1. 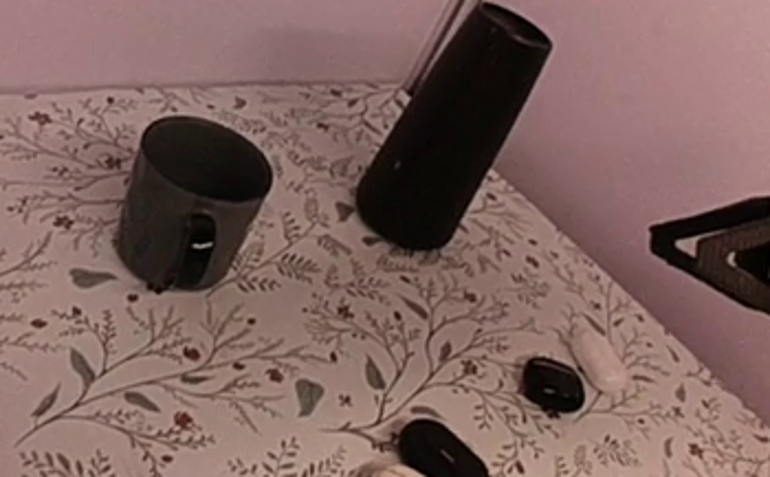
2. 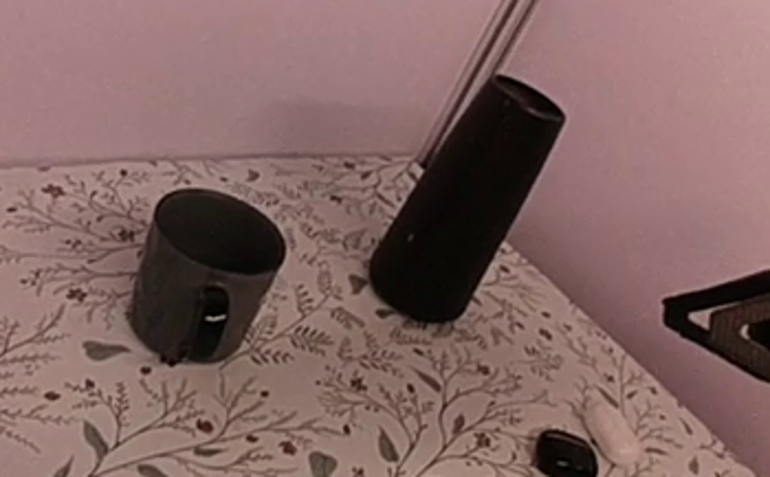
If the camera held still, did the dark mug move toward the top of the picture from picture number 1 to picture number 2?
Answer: no
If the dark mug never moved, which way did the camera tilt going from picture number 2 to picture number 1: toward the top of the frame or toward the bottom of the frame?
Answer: toward the bottom of the frame
